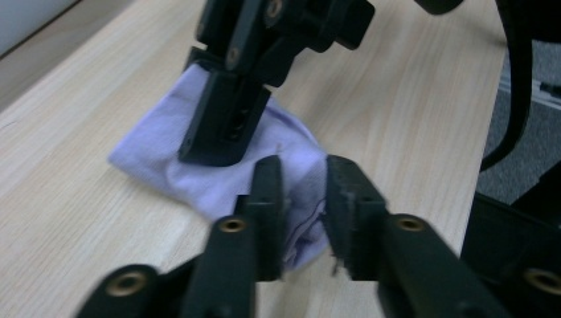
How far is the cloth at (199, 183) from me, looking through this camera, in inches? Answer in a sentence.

I'd estimate 4.1 in.

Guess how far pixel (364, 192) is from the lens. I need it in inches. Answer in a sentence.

It's about 2.8 in away.

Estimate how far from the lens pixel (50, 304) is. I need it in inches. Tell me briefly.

About 4.4 in from the camera.

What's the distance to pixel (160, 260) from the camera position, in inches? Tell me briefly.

4.7 in.

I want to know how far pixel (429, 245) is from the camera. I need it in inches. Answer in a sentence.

The camera is 2.4 in from pixel (429, 245).

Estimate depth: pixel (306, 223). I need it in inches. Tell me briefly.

Estimated at 3.9 in.

